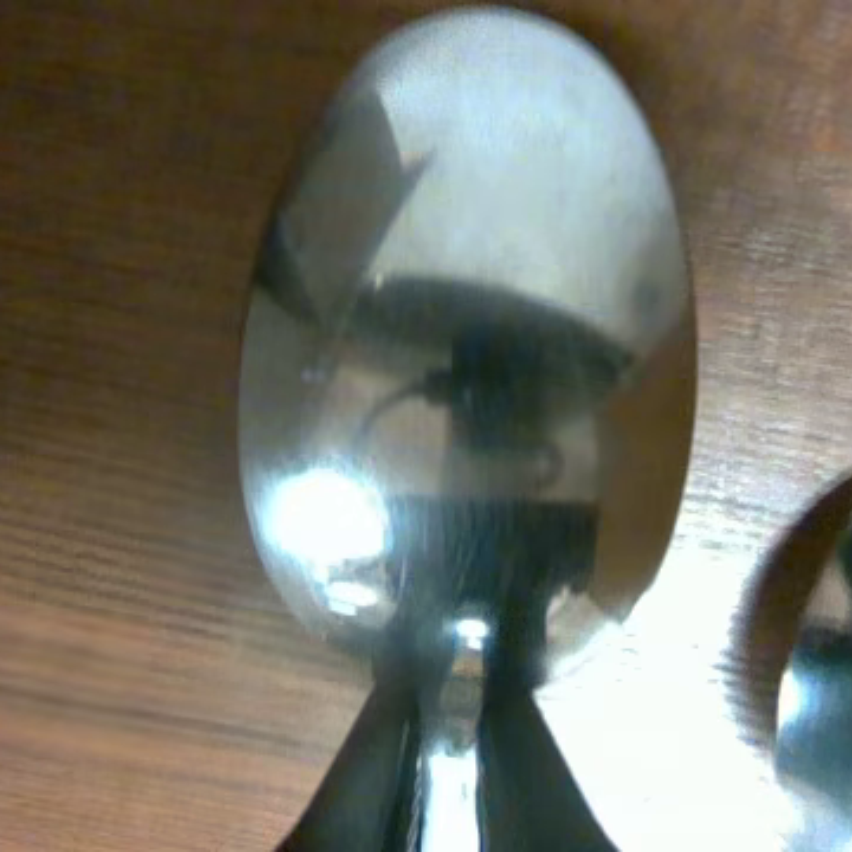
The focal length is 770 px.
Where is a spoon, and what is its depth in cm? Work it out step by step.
Position in the image: (469, 341)
Edges: (240, 429), (689, 429)
Size in the image = 689 - 240 = 449 px
True size: about 4.8 cm
Distance from the camera = focal length * true size / size in the image = 770 * 4.8 / 449 = 8.2 cm
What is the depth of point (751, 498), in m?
0.087
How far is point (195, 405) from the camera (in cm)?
8.7
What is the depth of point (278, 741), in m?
0.105
